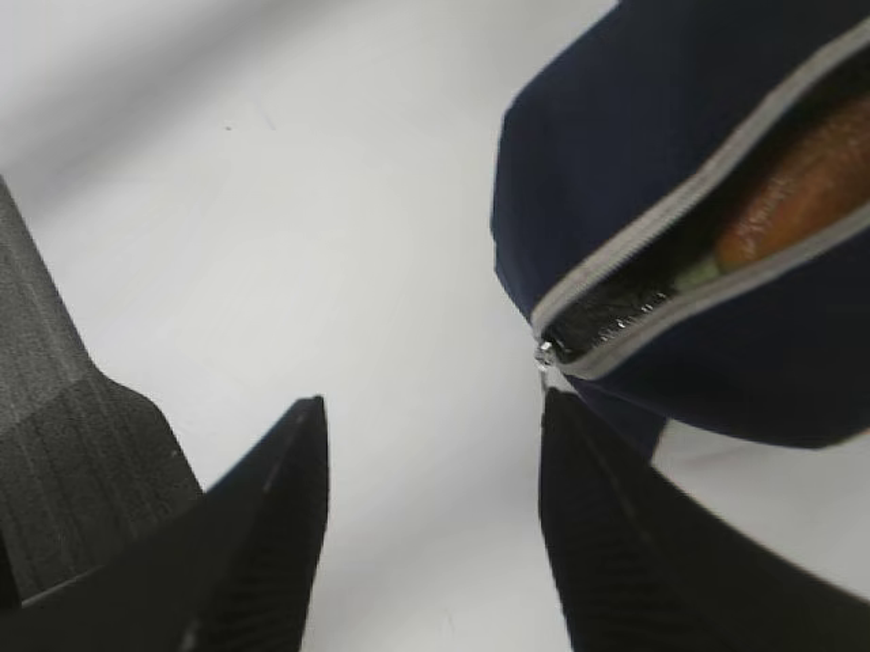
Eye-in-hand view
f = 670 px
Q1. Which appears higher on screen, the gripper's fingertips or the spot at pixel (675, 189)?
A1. The spot at pixel (675, 189).

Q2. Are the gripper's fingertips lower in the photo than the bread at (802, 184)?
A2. Yes.

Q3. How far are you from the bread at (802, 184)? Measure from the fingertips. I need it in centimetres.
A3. 21.6 centimetres.

